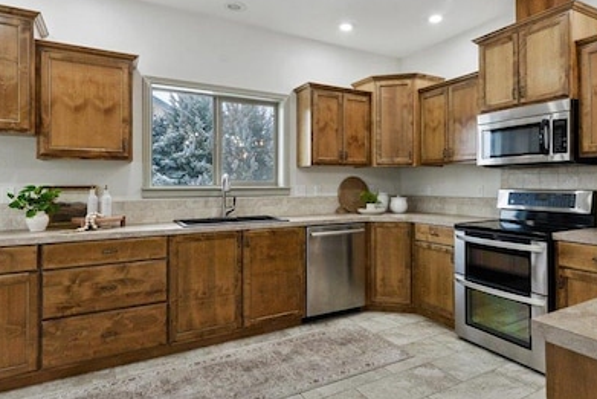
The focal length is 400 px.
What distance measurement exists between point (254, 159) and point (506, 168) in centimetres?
255

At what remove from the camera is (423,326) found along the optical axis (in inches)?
140

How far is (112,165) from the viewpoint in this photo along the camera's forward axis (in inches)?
142

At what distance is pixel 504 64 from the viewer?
10.0 ft

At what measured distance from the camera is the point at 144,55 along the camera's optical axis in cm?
372

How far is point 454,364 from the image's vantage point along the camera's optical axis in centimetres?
279

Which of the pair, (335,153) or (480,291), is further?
(335,153)

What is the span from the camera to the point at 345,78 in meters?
4.68

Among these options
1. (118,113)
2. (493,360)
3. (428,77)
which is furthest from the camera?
(428,77)

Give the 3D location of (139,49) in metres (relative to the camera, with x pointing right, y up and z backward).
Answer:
(-1.39, 1.35, -3.70)

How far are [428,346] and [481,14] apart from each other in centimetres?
310

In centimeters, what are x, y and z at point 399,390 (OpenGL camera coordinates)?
(65, -120, -249)

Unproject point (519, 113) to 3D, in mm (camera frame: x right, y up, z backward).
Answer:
(1777, 682, -2922)

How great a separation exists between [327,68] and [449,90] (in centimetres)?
147

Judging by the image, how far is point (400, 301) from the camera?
12.9ft

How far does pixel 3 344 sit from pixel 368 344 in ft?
8.02

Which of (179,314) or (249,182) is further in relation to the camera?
(249,182)

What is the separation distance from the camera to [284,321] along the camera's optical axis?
366cm

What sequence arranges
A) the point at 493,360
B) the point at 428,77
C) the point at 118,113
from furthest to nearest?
the point at 428,77 > the point at 118,113 > the point at 493,360

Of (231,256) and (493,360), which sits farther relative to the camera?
(231,256)

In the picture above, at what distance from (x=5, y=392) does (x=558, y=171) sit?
168 inches

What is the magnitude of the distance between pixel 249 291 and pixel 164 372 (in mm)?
857

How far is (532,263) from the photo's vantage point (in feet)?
8.50
